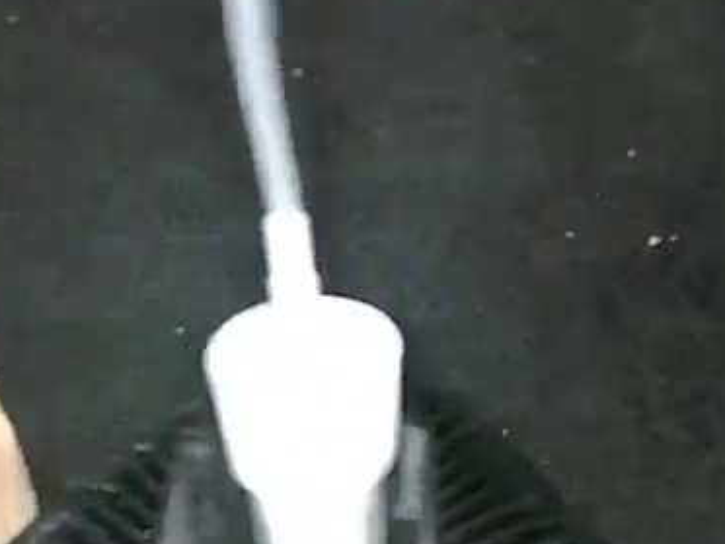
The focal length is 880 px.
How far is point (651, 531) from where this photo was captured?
0.135 m

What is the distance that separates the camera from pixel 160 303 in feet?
0.395

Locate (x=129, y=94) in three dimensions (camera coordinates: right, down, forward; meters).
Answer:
(-0.028, -0.022, 0.107)

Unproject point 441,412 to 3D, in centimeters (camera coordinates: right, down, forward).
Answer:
(1.1, 1.9, 12.1)

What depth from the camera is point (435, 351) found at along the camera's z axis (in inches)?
4.82

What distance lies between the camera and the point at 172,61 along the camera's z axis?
105mm

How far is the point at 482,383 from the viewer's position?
124 mm

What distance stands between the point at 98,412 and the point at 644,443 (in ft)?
0.260

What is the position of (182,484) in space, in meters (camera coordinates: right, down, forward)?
(-0.023, 0.027, 0.109)

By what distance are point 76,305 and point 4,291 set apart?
1.0cm

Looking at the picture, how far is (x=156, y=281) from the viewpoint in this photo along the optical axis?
11.9cm

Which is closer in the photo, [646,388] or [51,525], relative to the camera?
[51,525]

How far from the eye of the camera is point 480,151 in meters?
0.109

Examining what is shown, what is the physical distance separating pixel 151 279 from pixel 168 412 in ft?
0.071

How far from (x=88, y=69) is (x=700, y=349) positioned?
87 millimetres

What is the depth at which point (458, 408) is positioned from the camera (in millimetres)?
122

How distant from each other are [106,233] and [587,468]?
76 millimetres

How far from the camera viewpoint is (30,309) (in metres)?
0.121

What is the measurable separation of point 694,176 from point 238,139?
5.5cm
